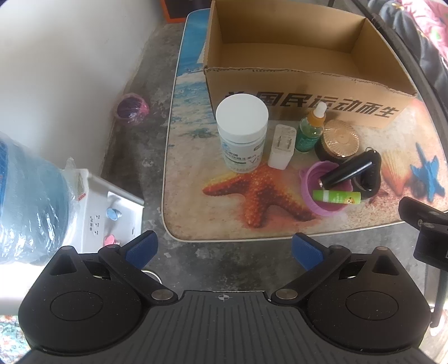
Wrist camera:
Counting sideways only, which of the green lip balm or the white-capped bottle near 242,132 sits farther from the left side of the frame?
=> The green lip balm.
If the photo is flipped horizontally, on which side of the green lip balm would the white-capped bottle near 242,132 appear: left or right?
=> Right.
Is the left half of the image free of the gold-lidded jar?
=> Yes.
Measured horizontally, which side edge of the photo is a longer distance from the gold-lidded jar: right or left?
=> Left.
